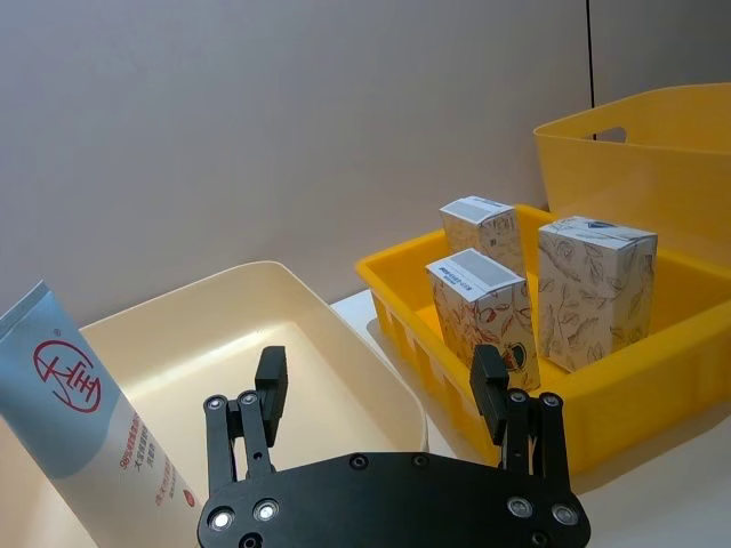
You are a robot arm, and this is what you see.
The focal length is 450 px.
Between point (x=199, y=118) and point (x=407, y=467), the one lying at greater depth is point (x=199, y=118).
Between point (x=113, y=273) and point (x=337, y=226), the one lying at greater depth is point (x=337, y=226).
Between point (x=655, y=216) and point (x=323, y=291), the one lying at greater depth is point (x=323, y=291).
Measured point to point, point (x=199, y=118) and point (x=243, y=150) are 4.8 cm apart.
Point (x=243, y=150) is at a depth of 43.6 cm.
